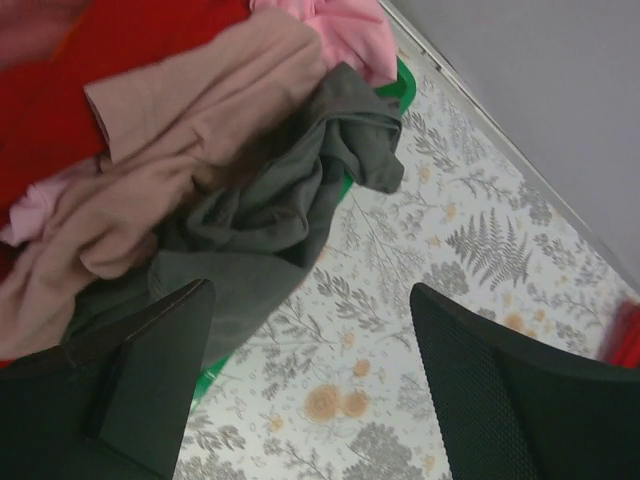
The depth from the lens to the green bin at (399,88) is 0.352 metres.
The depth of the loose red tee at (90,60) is 0.172 metres.
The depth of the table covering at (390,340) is 0.433 metres.
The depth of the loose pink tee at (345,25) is 0.310 metres.
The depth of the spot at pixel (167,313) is 0.107 metres.
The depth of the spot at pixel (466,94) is 0.477 metres.
